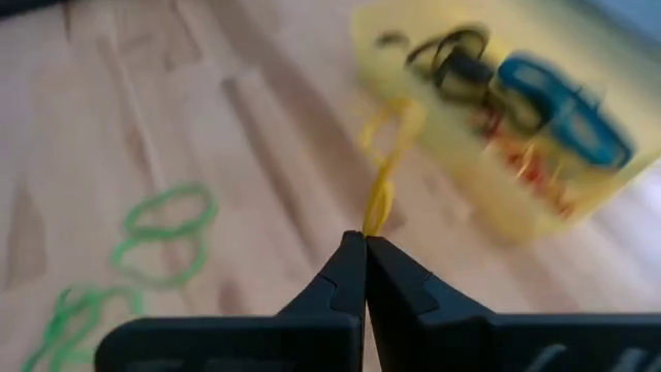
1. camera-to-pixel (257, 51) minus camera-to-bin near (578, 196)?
8.2 cm
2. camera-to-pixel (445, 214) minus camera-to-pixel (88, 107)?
-4.8 cm
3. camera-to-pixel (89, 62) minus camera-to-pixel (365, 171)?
5.9 cm
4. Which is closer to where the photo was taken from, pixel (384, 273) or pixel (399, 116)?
Pixel (384, 273)
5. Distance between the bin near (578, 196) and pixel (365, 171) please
18.6 cm
